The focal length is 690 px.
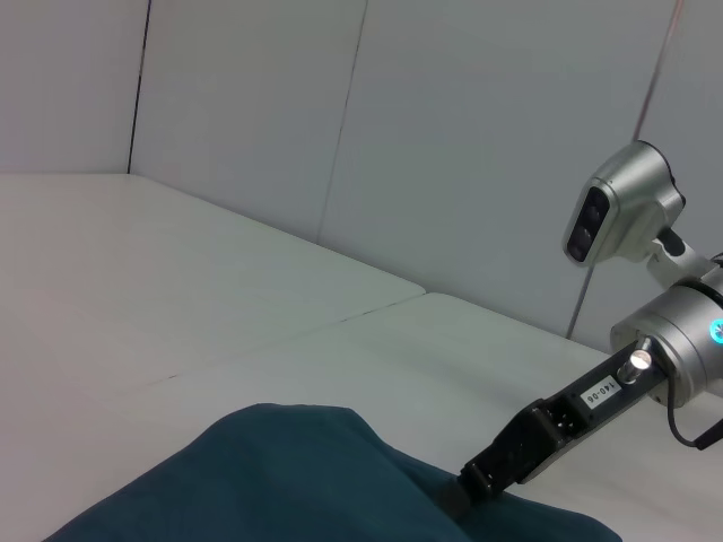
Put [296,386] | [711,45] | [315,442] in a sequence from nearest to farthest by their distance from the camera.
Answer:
[315,442], [296,386], [711,45]

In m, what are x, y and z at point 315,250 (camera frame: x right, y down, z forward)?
(-0.056, -0.036, 0.983)

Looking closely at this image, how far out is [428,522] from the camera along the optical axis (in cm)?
41.3

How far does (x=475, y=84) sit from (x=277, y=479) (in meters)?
0.611

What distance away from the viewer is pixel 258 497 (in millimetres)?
409

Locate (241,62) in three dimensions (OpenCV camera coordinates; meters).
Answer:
(-0.171, -0.323, 1.047)

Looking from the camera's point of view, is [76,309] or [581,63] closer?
[76,309]

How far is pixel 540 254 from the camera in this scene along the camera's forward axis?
2.811 feet

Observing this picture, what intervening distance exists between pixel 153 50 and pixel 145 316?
0.653m

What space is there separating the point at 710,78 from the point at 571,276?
0.261 meters

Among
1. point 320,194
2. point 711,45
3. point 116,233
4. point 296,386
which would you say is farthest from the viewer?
point 320,194

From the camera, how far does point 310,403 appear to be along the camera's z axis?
1.768 feet

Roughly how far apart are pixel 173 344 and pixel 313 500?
22.5 cm

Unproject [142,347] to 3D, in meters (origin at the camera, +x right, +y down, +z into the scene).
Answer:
(-0.174, 0.059, 0.570)

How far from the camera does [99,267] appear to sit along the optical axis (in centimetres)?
72.4

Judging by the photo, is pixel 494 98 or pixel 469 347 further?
pixel 494 98

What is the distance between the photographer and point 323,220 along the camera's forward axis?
1.013 m

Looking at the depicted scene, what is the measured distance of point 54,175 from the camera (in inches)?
41.23

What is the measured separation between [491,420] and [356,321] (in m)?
0.207

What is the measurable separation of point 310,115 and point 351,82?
0.081 meters

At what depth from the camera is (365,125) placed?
959mm

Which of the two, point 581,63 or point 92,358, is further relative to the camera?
point 581,63

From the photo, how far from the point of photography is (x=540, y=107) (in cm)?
83.6
